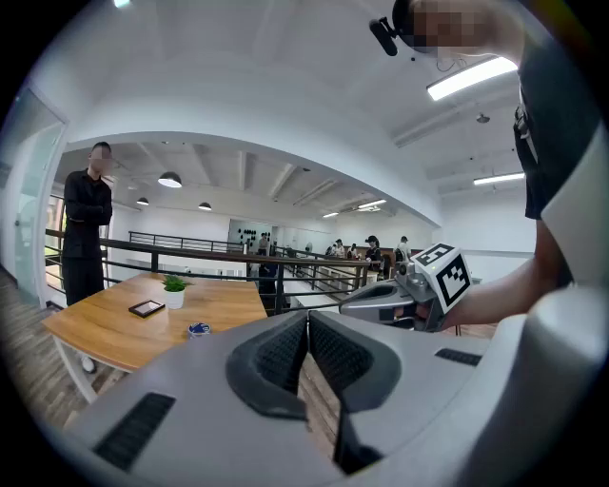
the surface at (316, 215) ↔ the surface at (370, 214) distance (meters) = 2.2
distance the surface at (301, 127) to the surface at (202, 196) (meters) = 5.2
the surface at (235, 124) depth (from camera) (meters) = 1.2
